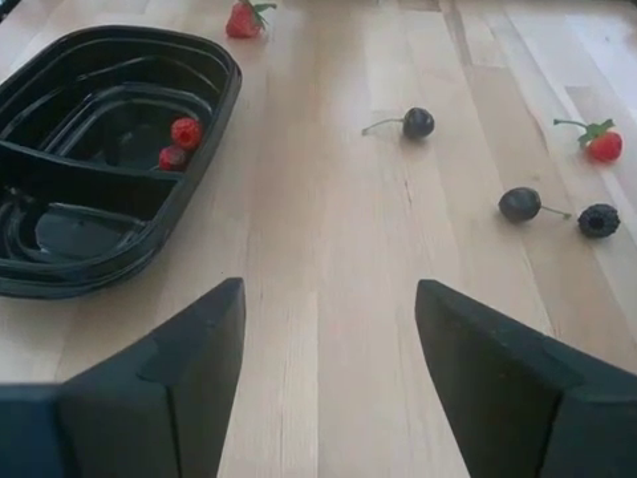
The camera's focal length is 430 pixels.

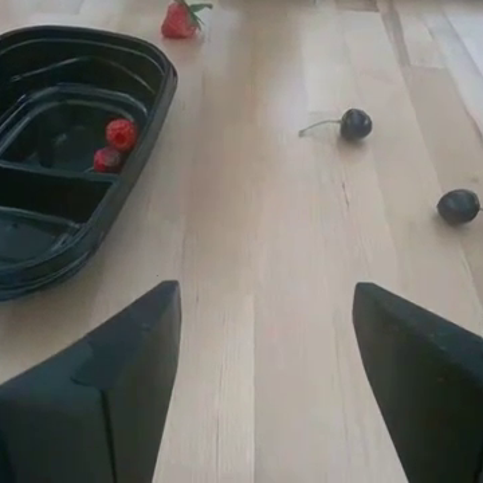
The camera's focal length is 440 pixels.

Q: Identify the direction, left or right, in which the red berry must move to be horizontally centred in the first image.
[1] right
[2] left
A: [1]
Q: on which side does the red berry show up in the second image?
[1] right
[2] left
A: [2]
